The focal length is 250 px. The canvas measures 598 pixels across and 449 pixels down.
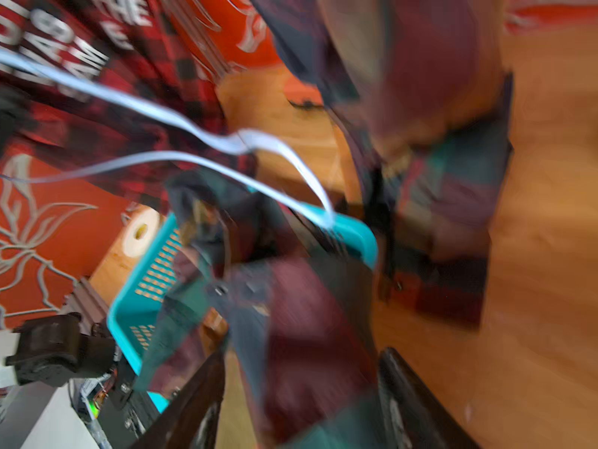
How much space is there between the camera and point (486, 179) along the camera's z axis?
0.804 feet

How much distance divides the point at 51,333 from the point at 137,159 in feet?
0.980

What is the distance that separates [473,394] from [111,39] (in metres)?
0.701

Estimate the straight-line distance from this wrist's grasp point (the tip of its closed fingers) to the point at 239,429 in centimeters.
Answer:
14.7

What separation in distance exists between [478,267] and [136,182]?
1.946ft

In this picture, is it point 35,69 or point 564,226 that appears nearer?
point 564,226

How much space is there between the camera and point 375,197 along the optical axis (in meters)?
0.364

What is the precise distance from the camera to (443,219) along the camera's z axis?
28.1cm

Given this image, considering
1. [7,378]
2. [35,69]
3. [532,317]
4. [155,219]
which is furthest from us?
[155,219]

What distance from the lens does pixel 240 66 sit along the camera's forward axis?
0.834 metres

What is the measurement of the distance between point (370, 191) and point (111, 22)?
0.511m

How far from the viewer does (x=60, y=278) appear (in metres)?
0.671

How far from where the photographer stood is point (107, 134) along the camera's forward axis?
43.4 centimetres

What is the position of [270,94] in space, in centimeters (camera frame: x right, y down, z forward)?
(-7.7, -32.4, 66.7)

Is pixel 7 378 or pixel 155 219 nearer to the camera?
pixel 7 378

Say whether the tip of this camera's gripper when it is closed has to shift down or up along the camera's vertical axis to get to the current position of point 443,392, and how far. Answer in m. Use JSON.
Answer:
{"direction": "down", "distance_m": 0.115}

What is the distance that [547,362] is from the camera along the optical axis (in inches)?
9.34

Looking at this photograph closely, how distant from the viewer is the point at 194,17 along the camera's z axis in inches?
29.30

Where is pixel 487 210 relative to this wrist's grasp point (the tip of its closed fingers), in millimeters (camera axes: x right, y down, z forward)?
(190, -63, 156)

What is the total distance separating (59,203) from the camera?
0.632 metres

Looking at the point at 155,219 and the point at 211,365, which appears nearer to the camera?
the point at 211,365

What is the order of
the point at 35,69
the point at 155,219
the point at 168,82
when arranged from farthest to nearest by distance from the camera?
the point at 155,219, the point at 168,82, the point at 35,69

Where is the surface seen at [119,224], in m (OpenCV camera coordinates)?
(-0.523, -0.002, 0.741)

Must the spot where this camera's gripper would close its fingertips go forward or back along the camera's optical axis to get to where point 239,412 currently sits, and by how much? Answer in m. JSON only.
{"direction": "forward", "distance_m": 0.105}

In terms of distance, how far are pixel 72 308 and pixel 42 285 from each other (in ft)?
0.289

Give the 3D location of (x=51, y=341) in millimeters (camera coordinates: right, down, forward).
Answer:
(-385, 169, 402)

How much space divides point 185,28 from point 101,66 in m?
0.435
